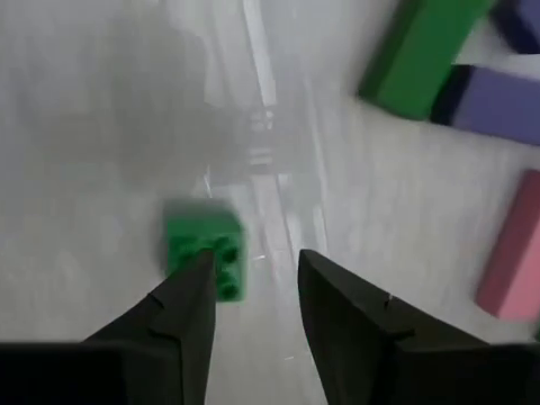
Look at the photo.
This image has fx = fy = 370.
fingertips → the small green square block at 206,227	1.6 inches
